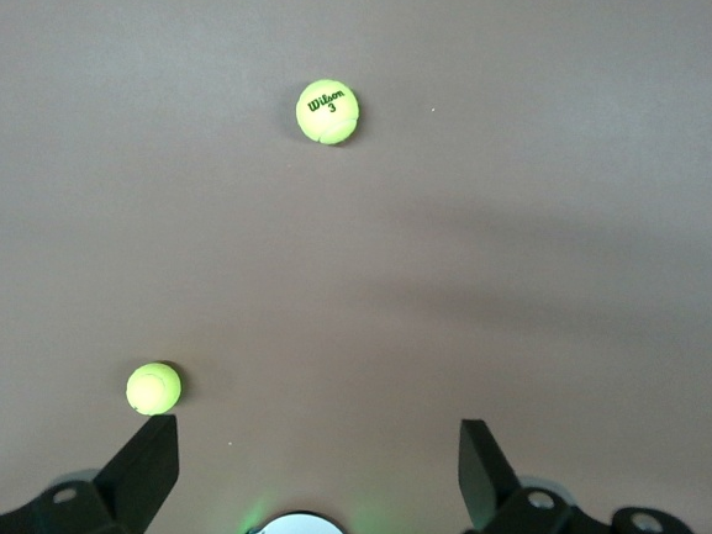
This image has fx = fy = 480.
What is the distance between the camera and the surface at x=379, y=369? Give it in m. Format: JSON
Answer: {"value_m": 0.650}
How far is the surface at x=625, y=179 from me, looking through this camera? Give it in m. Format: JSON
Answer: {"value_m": 0.581}
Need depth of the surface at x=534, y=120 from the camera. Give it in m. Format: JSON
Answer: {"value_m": 0.564}
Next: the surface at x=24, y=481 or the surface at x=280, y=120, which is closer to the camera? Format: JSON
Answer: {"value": "surface at x=280, y=120"}
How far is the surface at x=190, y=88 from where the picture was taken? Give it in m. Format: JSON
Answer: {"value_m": 0.558}
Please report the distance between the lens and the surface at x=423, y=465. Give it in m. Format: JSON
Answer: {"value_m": 0.690}
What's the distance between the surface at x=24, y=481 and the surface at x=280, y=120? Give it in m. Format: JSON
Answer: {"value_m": 0.661}
